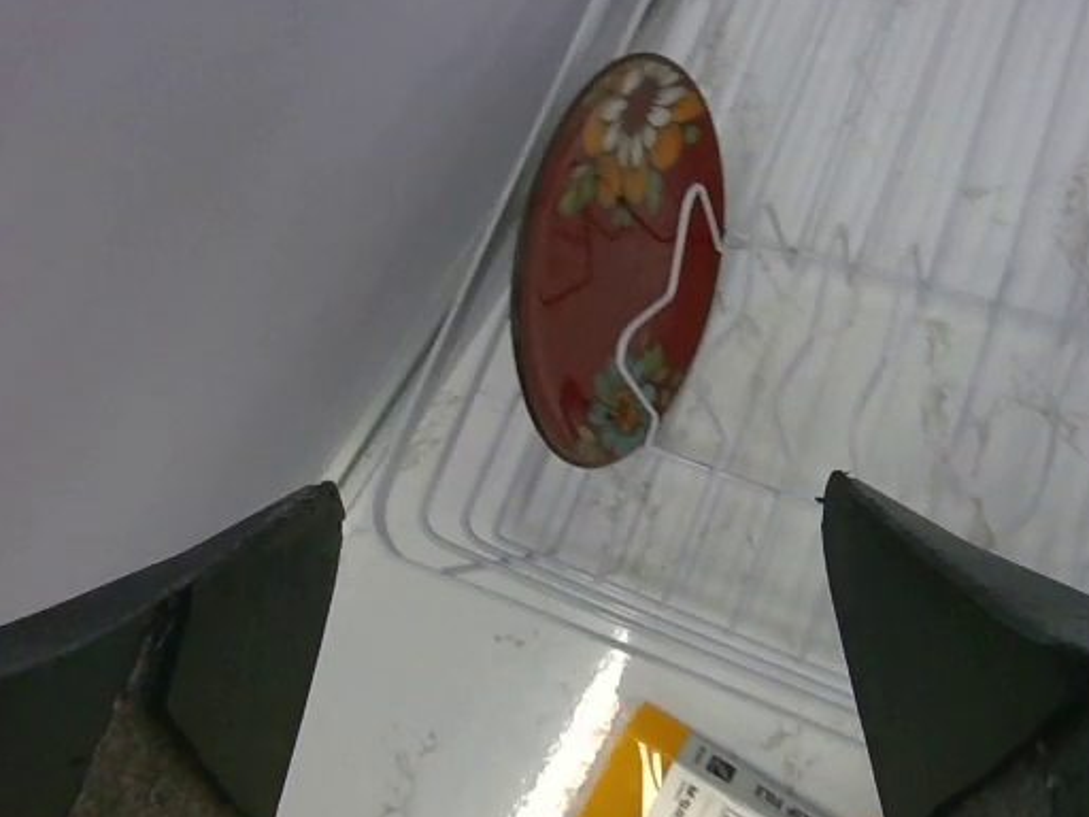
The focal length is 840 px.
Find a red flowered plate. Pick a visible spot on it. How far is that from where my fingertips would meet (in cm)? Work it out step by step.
Where the fingertips would meet: pixel (579, 502), depth ~ 14.9 cm
Red flowered plate: pixel (634, 141), depth ~ 32.2 cm
Ahead = object depth - fingertip depth = 32.2 - 14.9 = 17.3 cm
Right of the fingertips ~ 1.9 cm
Down from the fingertips ~ -11.8 cm
Total distance = sqrt(ahead**2 + right**2 + down**2) = sqrt(17.3**2 + 1.9**2 + (-11.8)**2) = 21.0 cm
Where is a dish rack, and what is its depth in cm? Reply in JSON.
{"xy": [985, 309], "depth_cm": 38.1}
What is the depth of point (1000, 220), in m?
0.39
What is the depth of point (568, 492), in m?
0.39
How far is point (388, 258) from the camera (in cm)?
41.2
